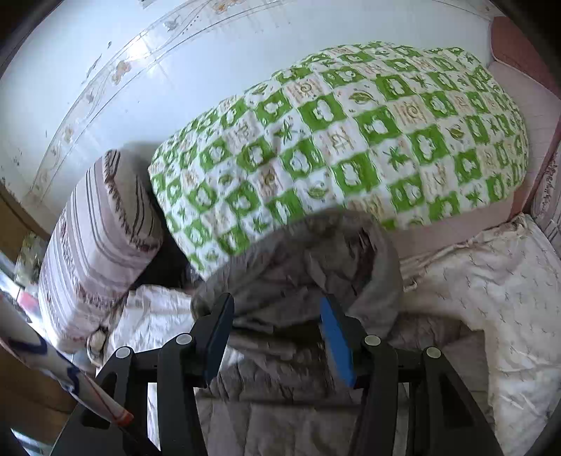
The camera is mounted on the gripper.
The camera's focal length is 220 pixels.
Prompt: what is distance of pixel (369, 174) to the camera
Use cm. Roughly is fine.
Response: 19

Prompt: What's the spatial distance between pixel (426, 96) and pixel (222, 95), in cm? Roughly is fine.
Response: 41

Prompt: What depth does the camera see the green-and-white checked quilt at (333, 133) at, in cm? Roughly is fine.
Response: 19

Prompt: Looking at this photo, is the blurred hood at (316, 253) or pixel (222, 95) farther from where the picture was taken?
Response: pixel (222, 95)

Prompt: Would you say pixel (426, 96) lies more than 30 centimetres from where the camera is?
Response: No.

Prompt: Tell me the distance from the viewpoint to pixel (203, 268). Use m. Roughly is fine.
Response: 0.31

